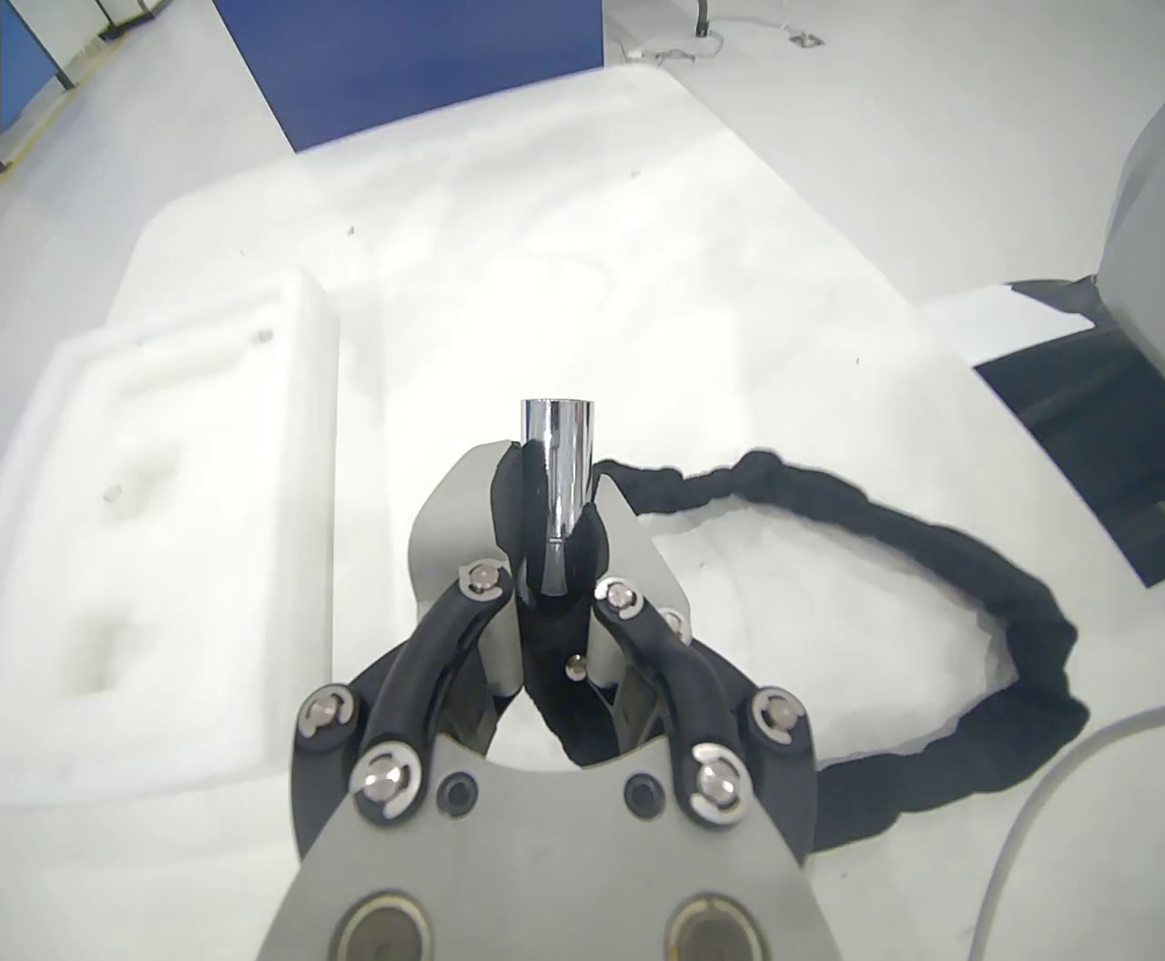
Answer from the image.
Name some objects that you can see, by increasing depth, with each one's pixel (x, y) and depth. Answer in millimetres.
- white foam tray: [167, 484]; 237 mm
- blue panel: [327, 70]; 458 mm

